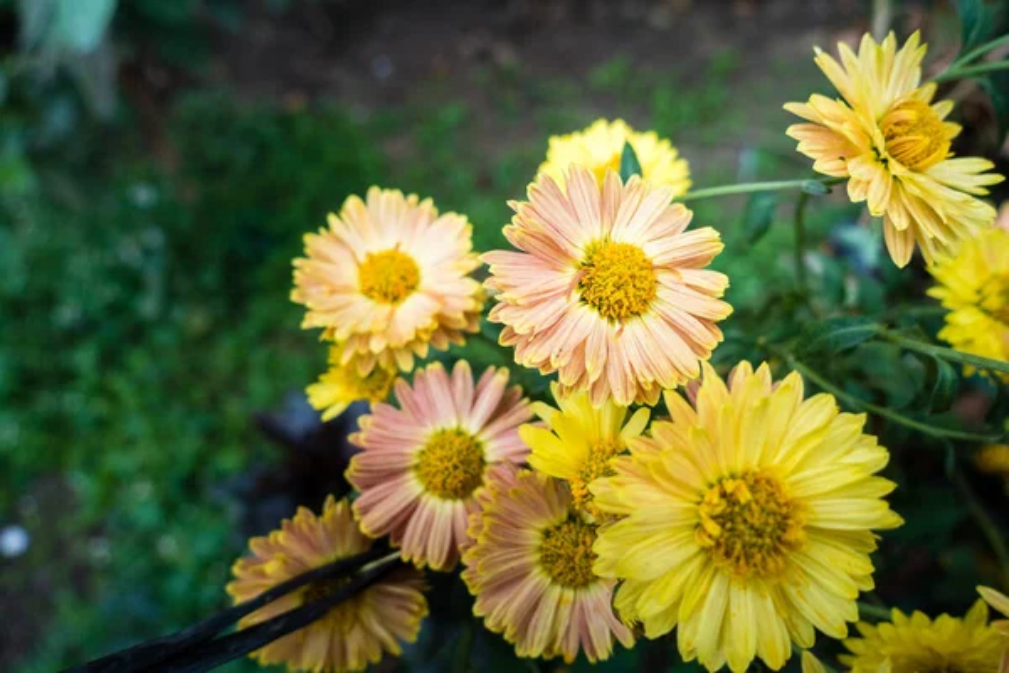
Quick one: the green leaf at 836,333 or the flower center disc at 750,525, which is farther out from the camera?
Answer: the green leaf
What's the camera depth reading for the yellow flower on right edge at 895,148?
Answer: 0.232 m
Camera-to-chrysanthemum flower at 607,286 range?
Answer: 0.231 m
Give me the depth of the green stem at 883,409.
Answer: 0.243 m
